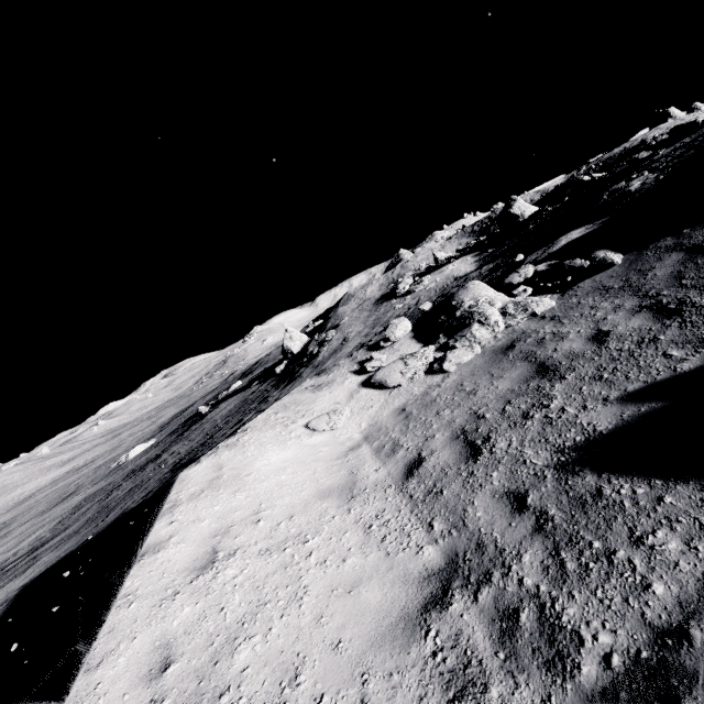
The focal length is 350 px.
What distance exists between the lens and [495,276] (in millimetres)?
21141

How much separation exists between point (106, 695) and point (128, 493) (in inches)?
1347

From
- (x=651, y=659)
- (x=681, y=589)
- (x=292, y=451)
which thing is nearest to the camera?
(x=651, y=659)

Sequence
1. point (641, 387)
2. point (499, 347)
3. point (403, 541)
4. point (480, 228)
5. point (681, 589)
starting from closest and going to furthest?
point (681, 589) < point (403, 541) < point (641, 387) < point (499, 347) < point (480, 228)

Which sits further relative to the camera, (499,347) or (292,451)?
(499,347)

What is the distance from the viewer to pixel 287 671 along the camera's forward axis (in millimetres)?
3193

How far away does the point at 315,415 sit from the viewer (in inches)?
363

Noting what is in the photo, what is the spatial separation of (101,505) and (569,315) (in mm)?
41670

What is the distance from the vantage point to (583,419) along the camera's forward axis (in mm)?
4770

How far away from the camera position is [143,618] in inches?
162

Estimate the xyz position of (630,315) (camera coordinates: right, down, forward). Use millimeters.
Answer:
(5146, -680, 6496)

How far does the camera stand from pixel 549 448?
4.64 metres

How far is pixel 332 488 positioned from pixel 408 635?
3.03 meters

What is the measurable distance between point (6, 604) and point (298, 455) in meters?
28.2

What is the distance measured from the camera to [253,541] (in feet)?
16.9

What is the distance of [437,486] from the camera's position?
516 centimetres

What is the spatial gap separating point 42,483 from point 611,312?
10305 centimetres

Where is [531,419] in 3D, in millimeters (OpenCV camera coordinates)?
(2738, 1030, 5359)

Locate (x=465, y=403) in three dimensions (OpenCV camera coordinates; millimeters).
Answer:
(2230, 1002, 6895)

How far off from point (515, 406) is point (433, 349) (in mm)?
4136

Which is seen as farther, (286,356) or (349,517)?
(286,356)

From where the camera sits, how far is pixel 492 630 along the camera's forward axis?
10.1 feet

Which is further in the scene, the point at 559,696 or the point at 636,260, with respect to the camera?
the point at 636,260
